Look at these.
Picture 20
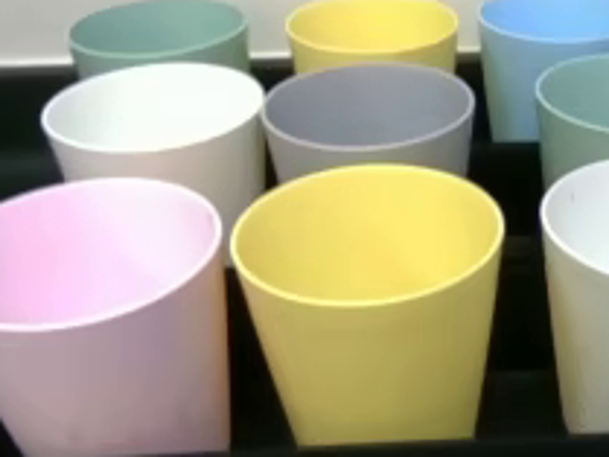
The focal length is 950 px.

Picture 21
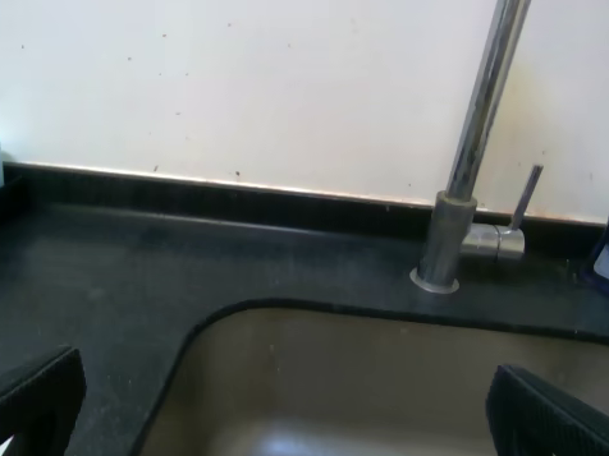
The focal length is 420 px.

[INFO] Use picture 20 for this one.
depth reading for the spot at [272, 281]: 0.280 meters
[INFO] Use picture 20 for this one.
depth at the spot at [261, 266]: 0.276 meters
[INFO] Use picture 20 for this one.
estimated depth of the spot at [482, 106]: 0.444 meters
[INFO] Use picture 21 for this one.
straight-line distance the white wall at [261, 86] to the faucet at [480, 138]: 0.223 meters
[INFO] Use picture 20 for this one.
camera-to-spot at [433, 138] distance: 0.318 meters
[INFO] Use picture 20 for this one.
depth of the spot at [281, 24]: 0.482 meters
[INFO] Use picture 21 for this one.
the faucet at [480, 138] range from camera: 0.353 meters
